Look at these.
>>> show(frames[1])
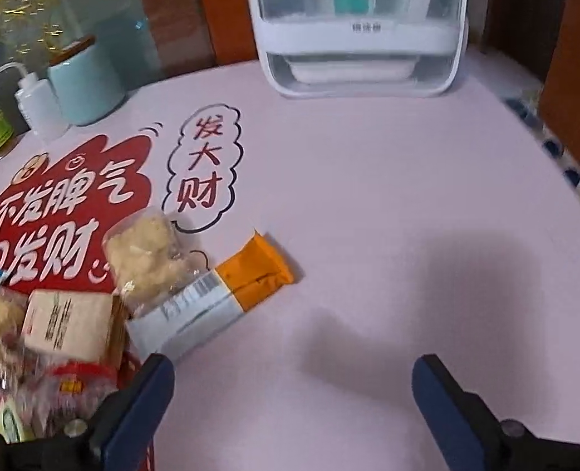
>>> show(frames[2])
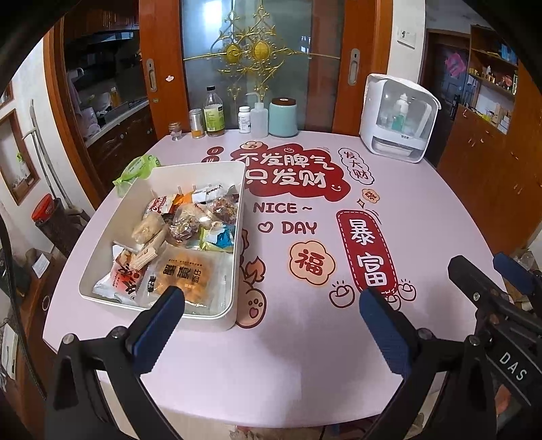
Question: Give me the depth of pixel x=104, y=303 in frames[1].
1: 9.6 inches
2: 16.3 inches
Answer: 1

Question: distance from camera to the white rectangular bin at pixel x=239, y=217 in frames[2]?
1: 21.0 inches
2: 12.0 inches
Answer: 2

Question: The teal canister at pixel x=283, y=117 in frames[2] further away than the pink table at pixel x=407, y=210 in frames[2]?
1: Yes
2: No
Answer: 1

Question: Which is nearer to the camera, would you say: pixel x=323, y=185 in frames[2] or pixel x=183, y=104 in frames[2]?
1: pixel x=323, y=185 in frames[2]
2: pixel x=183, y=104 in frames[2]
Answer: 1

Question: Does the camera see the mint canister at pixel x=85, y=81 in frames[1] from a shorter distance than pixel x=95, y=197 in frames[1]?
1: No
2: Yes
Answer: 1

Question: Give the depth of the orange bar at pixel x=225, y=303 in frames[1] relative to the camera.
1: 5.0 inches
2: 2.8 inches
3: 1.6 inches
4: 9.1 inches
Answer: 4

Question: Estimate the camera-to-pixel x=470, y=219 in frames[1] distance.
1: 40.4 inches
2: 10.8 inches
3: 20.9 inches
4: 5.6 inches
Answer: 2

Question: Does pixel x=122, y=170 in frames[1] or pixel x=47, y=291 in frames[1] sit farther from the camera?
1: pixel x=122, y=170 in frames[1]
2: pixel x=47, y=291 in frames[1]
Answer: 1

